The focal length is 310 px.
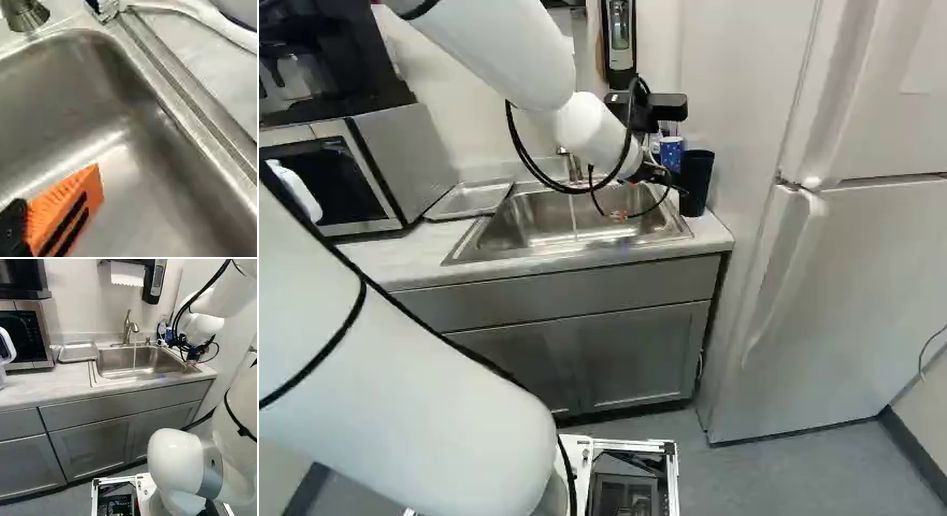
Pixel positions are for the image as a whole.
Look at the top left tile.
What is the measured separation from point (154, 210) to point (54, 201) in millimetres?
341

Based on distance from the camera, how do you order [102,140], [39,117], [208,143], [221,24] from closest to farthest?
[208,143] → [221,24] → [39,117] → [102,140]

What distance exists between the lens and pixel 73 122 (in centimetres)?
53.2

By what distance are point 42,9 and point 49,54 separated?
0.062 metres

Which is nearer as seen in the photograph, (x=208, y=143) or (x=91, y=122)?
(x=208, y=143)

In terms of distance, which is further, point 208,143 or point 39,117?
point 39,117

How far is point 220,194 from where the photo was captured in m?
0.290

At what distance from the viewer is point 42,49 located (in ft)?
1.447

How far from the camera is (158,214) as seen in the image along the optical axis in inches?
18.72

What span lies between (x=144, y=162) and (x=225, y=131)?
0.247m

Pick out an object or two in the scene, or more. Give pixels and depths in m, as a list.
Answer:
- white-handled brush [199,12]: 0.353 m

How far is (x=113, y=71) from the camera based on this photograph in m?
0.437

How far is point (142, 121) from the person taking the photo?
1.659ft

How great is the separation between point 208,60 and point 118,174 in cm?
26.6

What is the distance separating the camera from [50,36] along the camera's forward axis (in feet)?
1.427

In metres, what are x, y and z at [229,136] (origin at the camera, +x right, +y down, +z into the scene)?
(0.095, 0.009, 0.284)

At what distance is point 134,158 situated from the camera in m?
0.533

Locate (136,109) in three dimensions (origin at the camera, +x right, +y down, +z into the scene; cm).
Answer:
(1.4, -2.9, 48.7)
